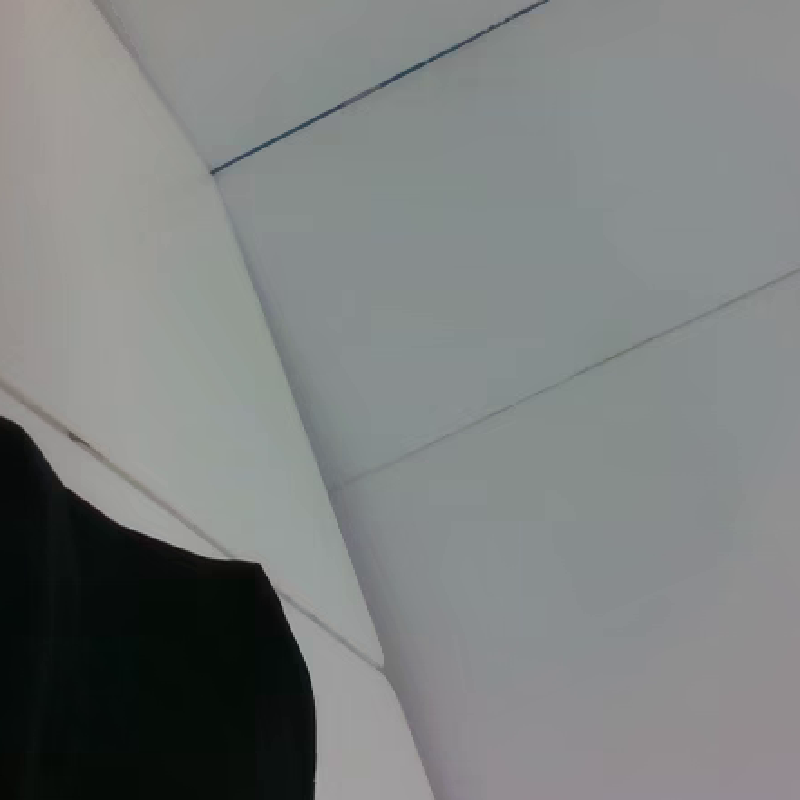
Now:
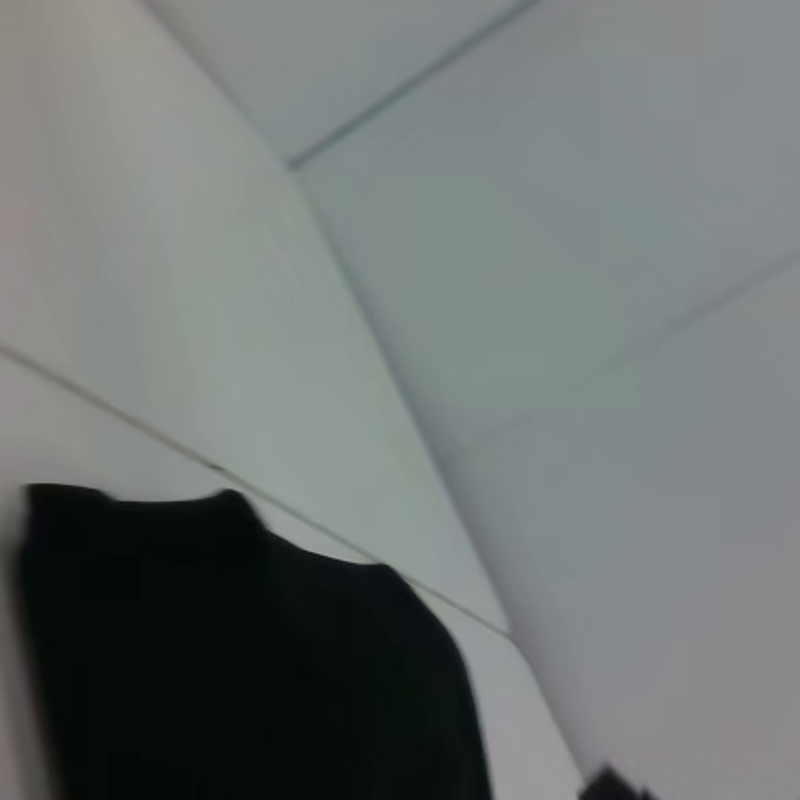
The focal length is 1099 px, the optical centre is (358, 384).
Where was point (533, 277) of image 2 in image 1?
[444, 304]
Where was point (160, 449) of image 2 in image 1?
[9, 404]
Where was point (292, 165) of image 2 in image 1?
[213, 172]
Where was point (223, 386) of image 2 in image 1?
[98, 357]
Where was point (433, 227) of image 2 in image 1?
[348, 243]
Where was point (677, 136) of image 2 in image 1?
[602, 178]
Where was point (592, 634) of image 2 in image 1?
[470, 676]
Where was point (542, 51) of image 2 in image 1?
[475, 79]
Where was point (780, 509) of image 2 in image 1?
[672, 561]
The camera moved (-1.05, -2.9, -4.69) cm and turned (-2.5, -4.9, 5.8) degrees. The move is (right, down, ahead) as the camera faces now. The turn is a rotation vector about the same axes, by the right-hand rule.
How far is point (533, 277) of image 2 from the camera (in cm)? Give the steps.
Match in image 1: (444, 304)
Lens distortion: small
With the camera's turn undone = (444, 304) rotated by (2.5, 4.9, -5.8) degrees = (529, 241)
Parallax in y = 241 - 277 = -36 px
Pixels from centre = 241 - 384 = -143 px
Depth = (focal length * move down - pixels from centre * move ahead) / parallax = (1099 * (-2.9) - (-143) * (-4.69)) / (-36) = (-3187.1 - 670.67) / (-36) = -3857.77 / (-36) = 107.2 cm
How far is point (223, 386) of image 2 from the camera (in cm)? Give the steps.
Match in image 1: (98, 357)
Lens distortion: small
With the camera's turn undone = (98, 357) rotated by (2.5, 4.9, -5.8) degrees = (191, 331)
Parallax in y = 331 - 386 = -55 px
Pixels from centre = 331 - 384 = -53 px
Depth = (focal length * move down - pixels from centre * move ahead) / parallax = (1099 * (-2.9) - (-53) * (-4.69)) / (-55) = (-3187.1 - 248.57) / (-55) = -3435.67 / (-55) = 62.5 cm
